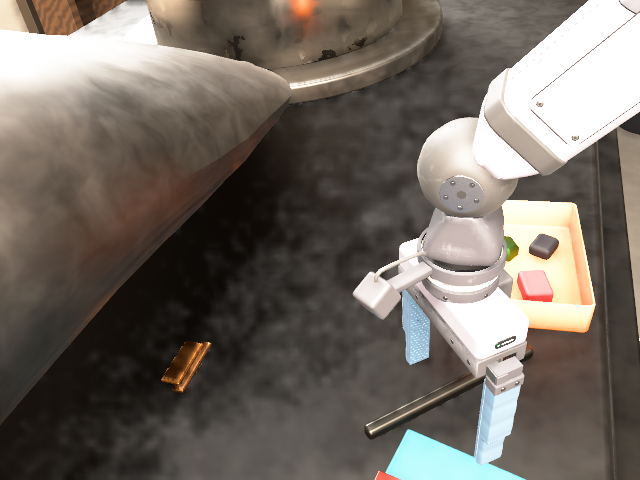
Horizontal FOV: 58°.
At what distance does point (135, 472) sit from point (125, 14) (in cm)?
191.7

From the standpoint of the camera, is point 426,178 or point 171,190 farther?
point 171,190

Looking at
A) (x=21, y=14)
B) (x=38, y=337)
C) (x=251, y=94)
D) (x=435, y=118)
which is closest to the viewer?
(x=38, y=337)

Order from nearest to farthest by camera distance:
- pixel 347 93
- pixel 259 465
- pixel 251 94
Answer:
pixel 259 465 → pixel 251 94 → pixel 347 93

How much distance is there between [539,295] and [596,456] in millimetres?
241

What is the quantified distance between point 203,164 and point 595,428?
0.577 metres

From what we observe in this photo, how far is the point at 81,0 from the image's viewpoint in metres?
2.903

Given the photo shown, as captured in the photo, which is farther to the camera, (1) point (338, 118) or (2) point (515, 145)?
(1) point (338, 118)

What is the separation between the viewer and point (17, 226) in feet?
1.554

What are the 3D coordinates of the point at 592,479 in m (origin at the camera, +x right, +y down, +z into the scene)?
(0.309, 0.272, 0.661)

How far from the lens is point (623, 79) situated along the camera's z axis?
1.046 feet

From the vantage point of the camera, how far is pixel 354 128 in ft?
4.401

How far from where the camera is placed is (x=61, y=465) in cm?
74.1

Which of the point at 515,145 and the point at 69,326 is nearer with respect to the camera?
the point at 515,145

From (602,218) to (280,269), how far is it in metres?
0.651

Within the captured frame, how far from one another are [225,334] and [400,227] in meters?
0.369

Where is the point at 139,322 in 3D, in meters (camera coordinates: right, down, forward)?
(-0.287, 0.131, 0.925)

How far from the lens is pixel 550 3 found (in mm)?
1840

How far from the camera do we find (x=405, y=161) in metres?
1.212

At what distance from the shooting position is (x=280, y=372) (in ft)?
2.694

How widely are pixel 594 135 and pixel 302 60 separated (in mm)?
1259

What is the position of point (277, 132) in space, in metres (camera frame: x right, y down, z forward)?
(-0.099, -0.252, 1.362)

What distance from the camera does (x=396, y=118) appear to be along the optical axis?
4.458ft
